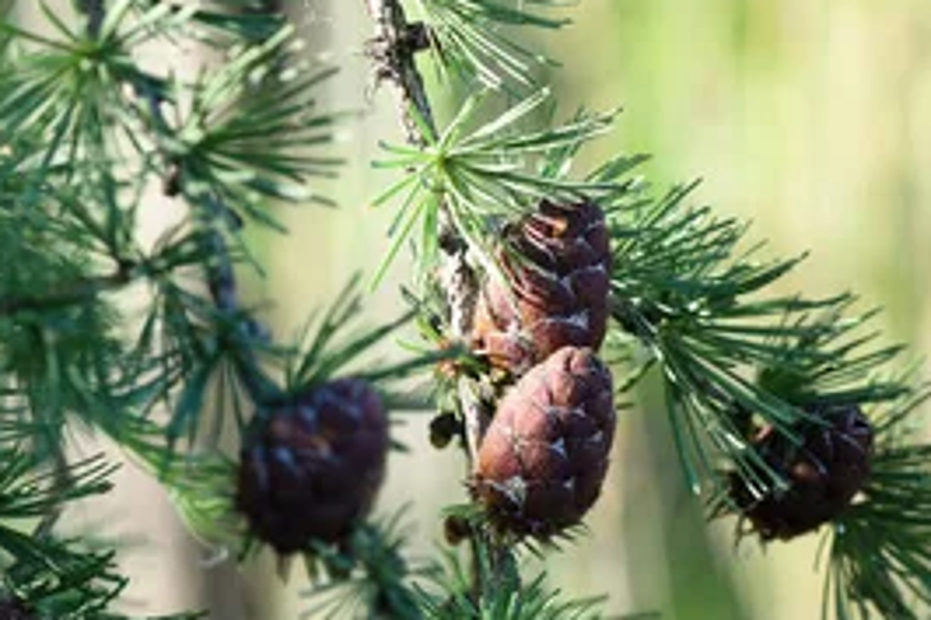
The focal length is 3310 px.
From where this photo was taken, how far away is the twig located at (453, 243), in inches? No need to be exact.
about 20 inches

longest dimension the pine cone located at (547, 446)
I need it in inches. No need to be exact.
about 1 inch

